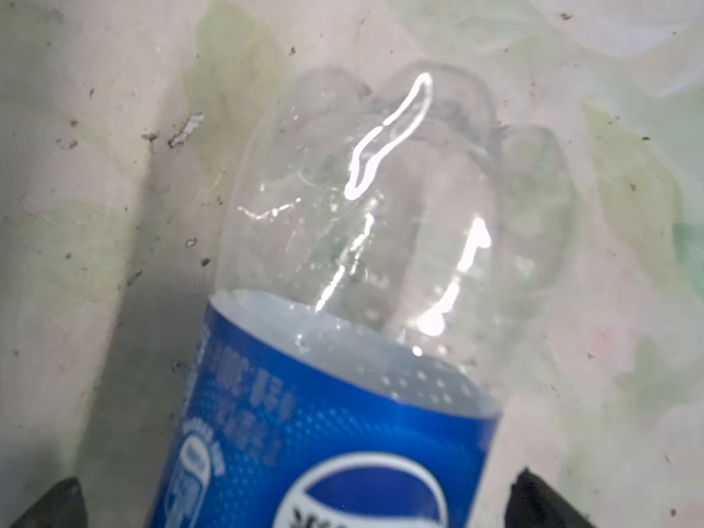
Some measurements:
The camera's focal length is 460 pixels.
Operator: What's the remaining forward stroke to the bottle seen at 396,228? Roughly is fine.
Robot: That'd be 5 cm.
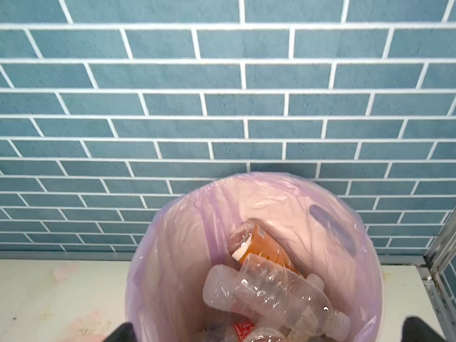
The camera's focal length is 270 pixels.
Operator: What's the remaining forward stroke to the bottle seen at 274,291? Roughly is fine.
Robot: That'd be 19 cm.
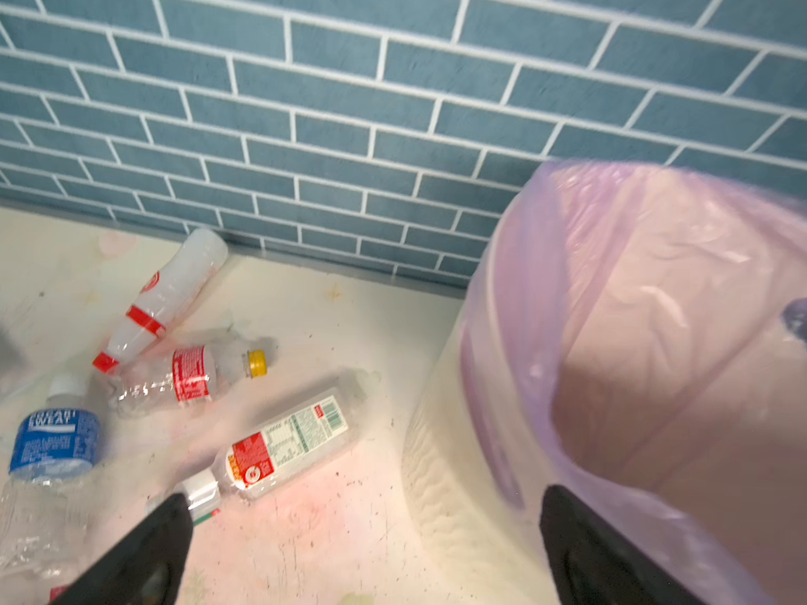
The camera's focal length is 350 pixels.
Operator: What's the remaining forward stroke to the red-and-white label seen at 191,376? Roughly is fine.
Robot: That'd be 25 cm.
